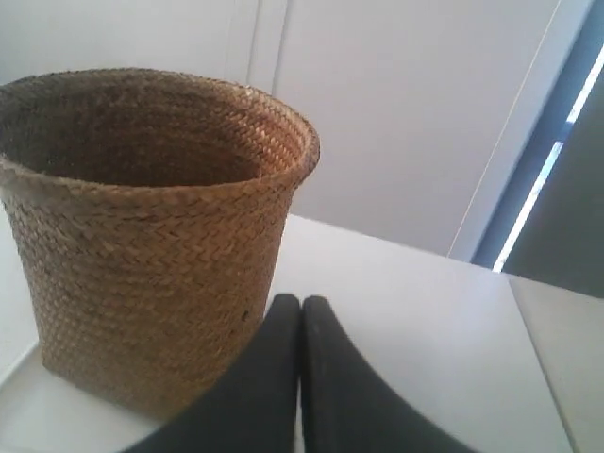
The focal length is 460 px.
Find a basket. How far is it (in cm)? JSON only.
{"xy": [152, 236], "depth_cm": 28.8}
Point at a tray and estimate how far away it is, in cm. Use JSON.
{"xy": [19, 401], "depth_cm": 39.4}
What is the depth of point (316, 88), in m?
1.004
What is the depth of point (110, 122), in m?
0.457
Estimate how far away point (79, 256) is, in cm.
30.3
